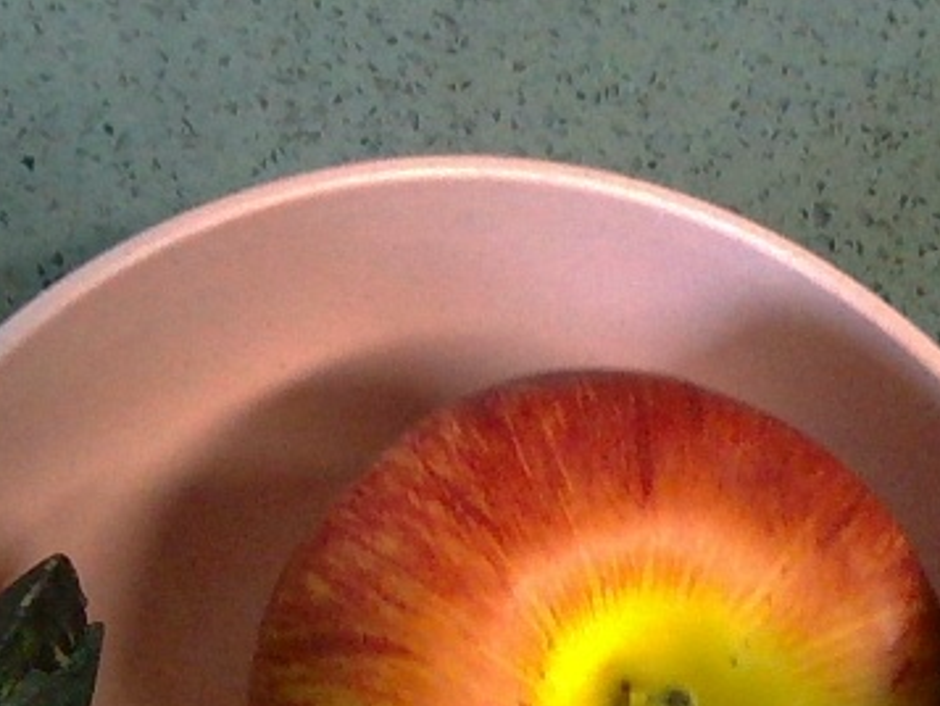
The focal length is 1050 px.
With respect to the gripper tips, the lateral displacement of the apple at (612, 704) is 0.8 centimetres to the right.
The planar move that aligns the end effector with the bowl at (364, 309) is 1.5 centimetres to the left and 1.0 centimetres up.
Seen from the camera, the bowl at (364, 309) lies at a depth of 12.7 centimetres.
